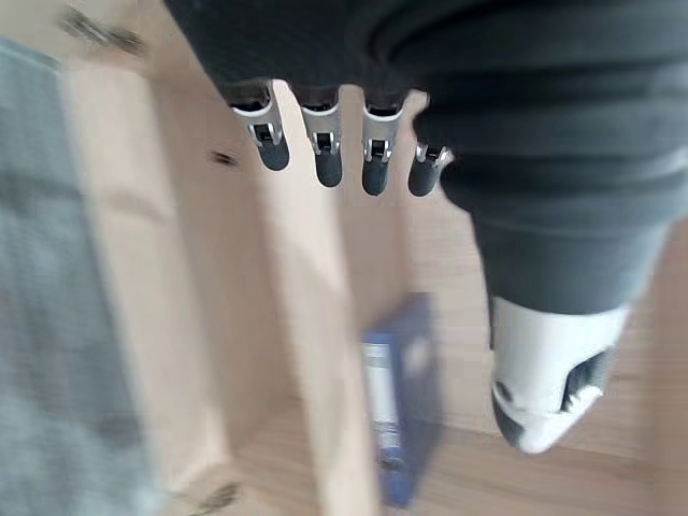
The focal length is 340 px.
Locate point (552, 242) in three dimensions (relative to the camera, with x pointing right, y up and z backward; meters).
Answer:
(0.028, 0.005, -0.047)

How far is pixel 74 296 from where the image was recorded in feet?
1.806

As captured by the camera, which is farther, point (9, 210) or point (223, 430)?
point (223, 430)

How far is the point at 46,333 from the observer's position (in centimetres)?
51.6

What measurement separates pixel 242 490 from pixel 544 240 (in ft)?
2.317

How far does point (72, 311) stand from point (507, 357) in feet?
2.253

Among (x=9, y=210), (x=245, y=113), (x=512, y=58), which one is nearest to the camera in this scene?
(x=512, y=58)

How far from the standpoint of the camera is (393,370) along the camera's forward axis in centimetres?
46.9

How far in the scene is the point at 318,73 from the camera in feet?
0.216

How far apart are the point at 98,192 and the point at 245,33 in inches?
25.21

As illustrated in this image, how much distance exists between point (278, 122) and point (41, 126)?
0.619 meters

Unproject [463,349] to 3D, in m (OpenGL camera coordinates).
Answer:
(0.208, -0.141, -0.624)

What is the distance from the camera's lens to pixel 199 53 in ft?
0.223

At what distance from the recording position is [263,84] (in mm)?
99

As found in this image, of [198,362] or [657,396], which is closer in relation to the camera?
[657,396]

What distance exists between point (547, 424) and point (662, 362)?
23.46 inches

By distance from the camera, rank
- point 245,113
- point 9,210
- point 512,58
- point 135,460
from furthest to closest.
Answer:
point 135,460 → point 9,210 → point 245,113 → point 512,58

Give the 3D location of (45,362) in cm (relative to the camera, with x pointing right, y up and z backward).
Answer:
(-47.0, -13.6, -51.2)

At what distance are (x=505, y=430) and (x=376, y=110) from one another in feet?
0.403

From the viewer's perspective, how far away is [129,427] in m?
0.605

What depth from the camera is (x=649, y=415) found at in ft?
1.721

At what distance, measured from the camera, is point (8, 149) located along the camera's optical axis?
48.9 centimetres

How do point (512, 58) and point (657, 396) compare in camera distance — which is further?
point (657, 396)
